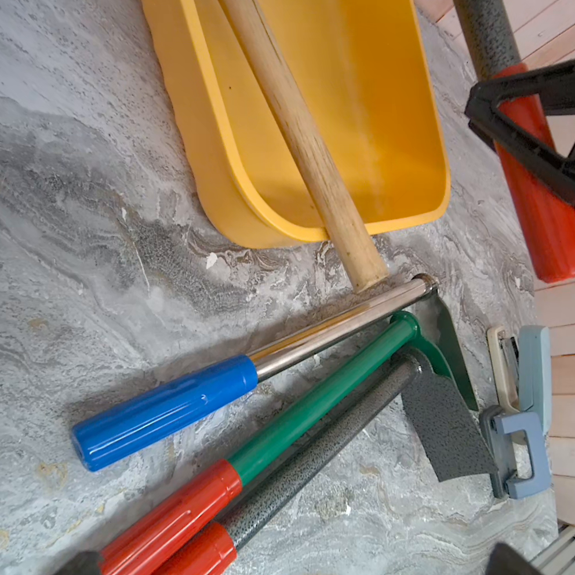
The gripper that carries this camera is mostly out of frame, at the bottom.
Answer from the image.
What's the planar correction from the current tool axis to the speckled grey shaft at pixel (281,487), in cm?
left: 0.7 cm / down: 11.4 cm

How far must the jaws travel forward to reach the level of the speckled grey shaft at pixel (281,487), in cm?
about 13.2 cm

